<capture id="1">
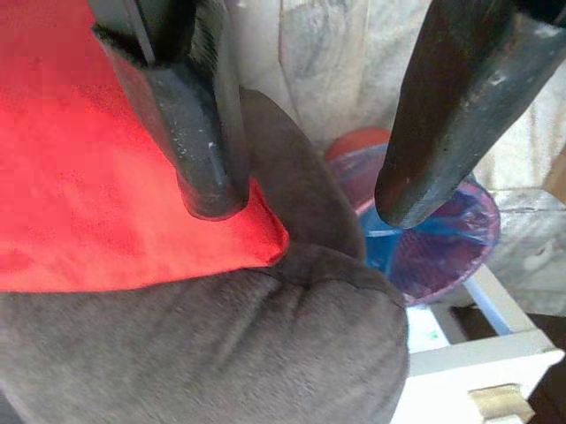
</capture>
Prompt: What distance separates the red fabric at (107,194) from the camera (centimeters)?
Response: 13.5

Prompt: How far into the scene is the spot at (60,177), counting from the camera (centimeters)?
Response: 13.1

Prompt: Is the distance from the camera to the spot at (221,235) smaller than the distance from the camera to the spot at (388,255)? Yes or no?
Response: Yes.

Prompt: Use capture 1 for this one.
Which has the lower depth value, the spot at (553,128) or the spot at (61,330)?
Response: spot at (61,330)

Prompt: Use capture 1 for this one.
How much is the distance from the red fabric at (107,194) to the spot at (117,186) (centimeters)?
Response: 0.5

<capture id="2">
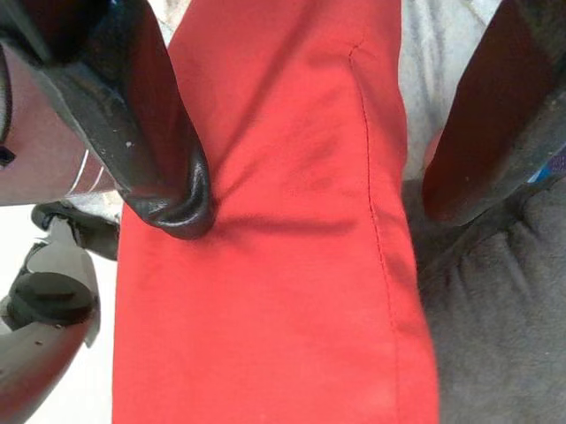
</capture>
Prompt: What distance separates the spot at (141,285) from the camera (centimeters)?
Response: 10.7

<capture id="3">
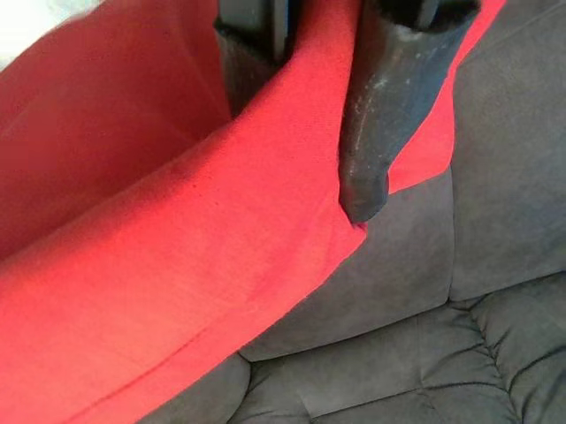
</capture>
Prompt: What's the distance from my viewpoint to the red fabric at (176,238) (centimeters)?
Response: 5.9

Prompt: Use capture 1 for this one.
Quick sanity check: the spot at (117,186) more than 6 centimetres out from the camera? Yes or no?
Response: Yes.

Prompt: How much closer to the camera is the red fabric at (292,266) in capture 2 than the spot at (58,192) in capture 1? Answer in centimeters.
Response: 4.5

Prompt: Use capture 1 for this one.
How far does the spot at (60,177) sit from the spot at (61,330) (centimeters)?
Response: 7.8

